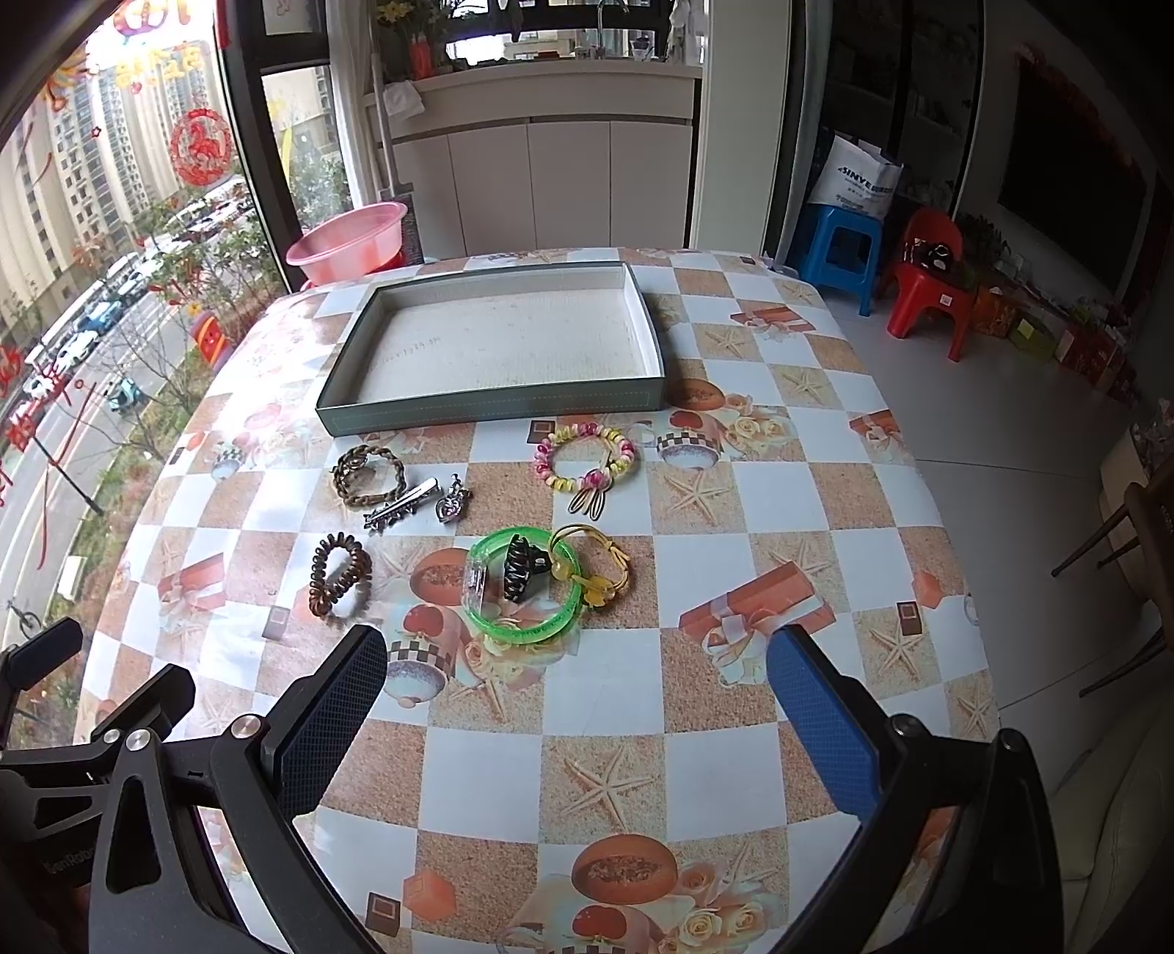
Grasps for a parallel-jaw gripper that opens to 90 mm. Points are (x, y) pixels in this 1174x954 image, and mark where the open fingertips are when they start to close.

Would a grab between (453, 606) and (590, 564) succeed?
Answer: Yes

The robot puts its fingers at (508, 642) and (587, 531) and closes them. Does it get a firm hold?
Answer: No

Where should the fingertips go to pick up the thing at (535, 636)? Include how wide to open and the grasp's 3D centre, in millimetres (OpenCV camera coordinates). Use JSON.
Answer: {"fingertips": [[539, 520], [553, 653]], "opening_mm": 90, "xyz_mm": [-18, 49, 270]}

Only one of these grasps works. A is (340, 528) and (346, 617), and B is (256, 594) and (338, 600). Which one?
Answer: A

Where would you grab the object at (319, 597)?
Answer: [[306, 572], [373, 583]]

